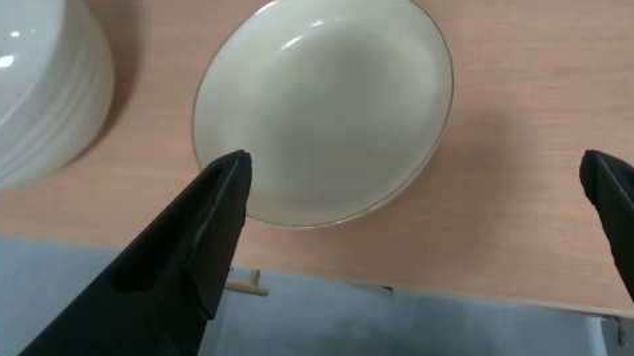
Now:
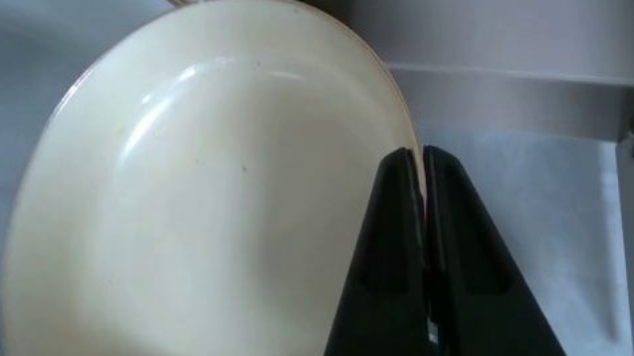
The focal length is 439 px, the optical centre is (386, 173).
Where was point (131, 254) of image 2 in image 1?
out of view
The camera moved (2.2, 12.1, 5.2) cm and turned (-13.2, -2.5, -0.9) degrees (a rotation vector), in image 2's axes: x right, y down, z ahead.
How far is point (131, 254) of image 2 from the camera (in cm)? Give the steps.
Same point in image 1: out of view, so can't triangulate
Estimated depth ≈ 18.1 cm
